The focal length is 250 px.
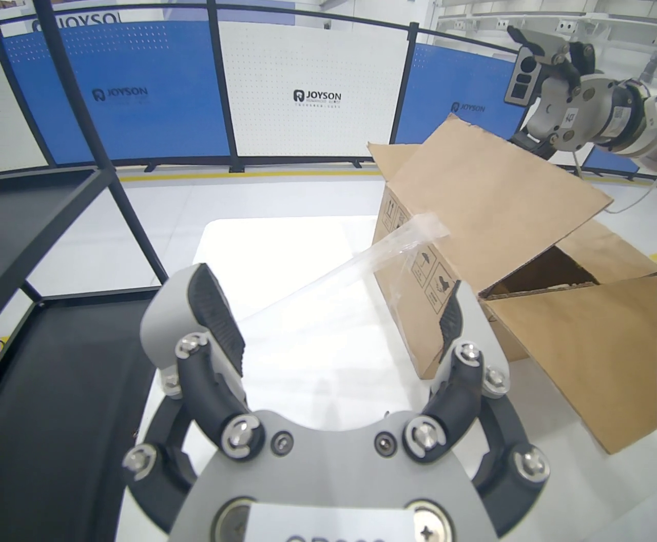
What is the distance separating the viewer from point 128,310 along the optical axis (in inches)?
25.15

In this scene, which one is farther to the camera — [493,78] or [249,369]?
[493,78]

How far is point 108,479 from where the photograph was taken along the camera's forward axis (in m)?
0.381

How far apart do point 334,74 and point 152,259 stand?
7.041 ft

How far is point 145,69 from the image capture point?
1.647 metres

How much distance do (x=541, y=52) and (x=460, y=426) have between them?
291 millimetres

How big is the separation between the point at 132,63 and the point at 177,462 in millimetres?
2601

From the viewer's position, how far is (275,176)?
2.228 m

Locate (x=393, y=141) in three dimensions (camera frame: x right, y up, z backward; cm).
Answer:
(60.1, 131.6, -245.8)

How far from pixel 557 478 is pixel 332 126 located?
254.8cm

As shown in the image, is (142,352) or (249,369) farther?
(142,352)

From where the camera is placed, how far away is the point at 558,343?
168 millimetres

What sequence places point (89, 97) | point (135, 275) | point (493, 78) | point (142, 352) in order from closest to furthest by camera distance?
point (142, 352), point (135, 275), point (89, 97), point (493, 78)

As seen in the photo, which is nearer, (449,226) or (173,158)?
(449,226)

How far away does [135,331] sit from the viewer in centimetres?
59.7

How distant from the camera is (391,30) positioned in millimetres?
1835

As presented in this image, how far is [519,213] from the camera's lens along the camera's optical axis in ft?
0.698

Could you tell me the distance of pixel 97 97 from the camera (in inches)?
66.09

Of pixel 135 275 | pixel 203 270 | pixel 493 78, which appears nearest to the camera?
pixel 203 270

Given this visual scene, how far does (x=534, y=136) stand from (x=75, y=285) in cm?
179.5

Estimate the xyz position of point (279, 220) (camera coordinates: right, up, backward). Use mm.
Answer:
(-122, 115, -552)

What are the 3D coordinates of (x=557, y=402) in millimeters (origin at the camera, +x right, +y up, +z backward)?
(297, -176, -305)

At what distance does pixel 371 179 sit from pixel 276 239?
82.40 inches
